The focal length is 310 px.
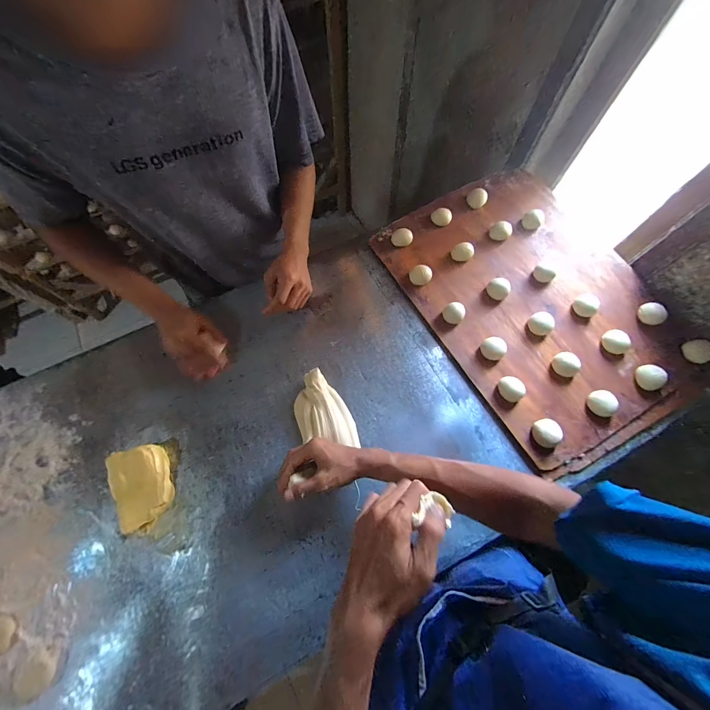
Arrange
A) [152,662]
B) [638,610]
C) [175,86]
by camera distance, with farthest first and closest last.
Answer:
[152,662], [175,86], [638,610]

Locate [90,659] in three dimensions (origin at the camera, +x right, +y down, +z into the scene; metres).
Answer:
(-0.384, 0.442, 0.452)

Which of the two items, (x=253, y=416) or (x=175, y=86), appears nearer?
(x=175, y=86)

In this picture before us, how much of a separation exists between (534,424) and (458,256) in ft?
1.186

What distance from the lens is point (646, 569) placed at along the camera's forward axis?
0.243 metres

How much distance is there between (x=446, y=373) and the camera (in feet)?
1.930

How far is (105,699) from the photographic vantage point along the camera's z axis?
434 millimetres

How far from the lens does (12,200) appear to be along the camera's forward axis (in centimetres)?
46.6

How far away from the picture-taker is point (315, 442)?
1.559ft

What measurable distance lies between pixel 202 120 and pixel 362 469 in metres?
0.536

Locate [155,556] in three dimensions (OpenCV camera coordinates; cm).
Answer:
(-31.4, 31.6, 48.9)

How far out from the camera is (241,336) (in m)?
0.624

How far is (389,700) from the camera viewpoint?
0.374 m

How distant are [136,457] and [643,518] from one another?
64.8 centimetres

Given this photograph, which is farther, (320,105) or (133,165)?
(320,105)

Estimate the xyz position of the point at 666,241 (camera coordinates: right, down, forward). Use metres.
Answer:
(0.607, -0.221, 0.607)

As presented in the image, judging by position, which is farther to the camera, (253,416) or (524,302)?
(524,302)

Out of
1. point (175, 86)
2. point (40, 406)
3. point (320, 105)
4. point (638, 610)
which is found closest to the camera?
point (638, 610)

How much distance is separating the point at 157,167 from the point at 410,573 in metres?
0.587

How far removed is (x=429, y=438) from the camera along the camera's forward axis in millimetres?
545

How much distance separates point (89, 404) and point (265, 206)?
0.491 metres

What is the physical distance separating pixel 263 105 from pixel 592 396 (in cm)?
72.0

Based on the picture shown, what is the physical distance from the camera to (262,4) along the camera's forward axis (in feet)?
1.325
